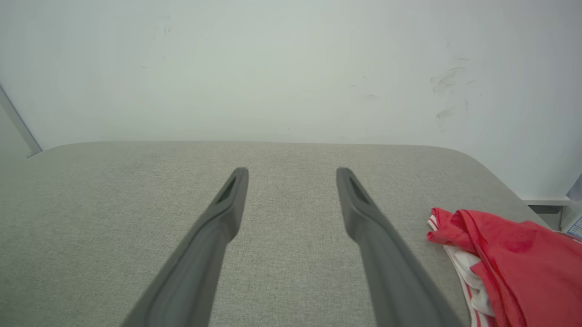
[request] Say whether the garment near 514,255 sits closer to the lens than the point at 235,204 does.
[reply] no
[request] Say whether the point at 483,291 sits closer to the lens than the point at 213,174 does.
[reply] yes
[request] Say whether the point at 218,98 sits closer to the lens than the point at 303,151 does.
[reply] no
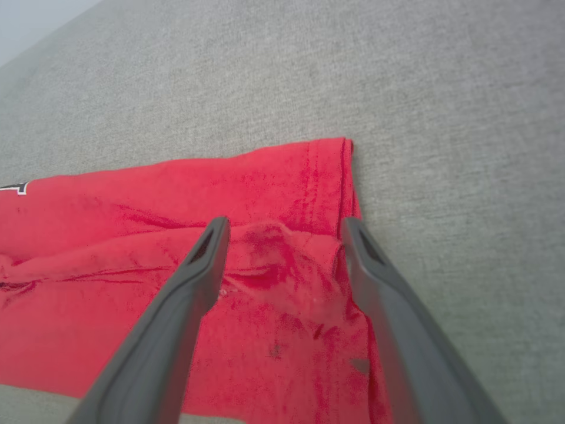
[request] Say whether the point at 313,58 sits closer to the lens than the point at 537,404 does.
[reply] no
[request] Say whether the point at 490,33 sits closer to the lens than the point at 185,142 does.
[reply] yes
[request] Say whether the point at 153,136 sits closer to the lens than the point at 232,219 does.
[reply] no
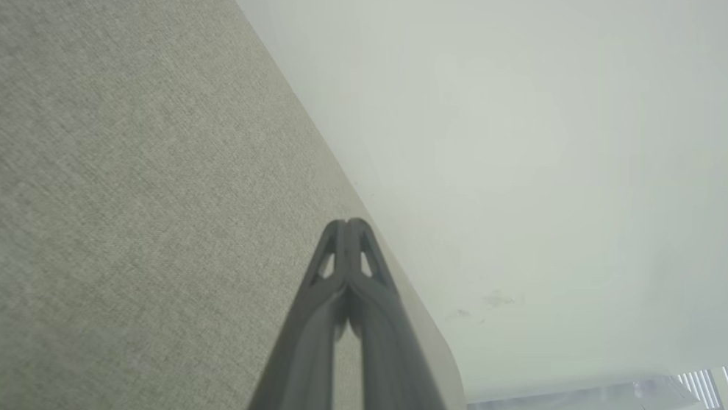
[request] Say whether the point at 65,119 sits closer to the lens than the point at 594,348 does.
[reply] yes
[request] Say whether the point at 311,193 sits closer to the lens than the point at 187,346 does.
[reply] no
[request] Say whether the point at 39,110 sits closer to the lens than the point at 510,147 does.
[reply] yes
